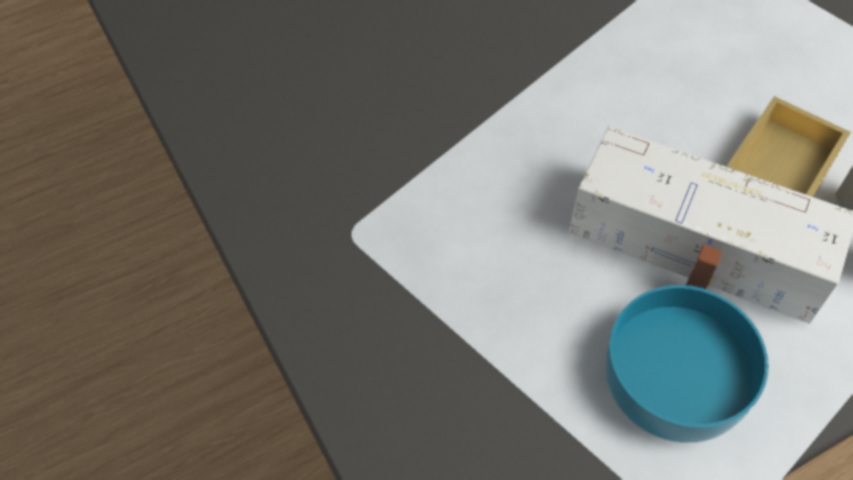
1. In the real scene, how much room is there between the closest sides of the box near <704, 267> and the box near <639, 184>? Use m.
Roughly 0.005 metres
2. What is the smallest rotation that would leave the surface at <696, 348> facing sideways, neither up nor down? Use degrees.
Roughly 90 degrees
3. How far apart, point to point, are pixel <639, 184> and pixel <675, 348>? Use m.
Roughly 0.128 metres
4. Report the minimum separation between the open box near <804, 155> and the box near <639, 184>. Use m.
Roughly 0.018 metres
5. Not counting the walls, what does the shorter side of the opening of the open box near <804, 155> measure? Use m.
Roughly 0.060 metres
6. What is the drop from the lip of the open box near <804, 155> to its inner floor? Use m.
Roughly 0.024 metres
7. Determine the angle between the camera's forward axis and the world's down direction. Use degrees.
Roughly 33 degrees
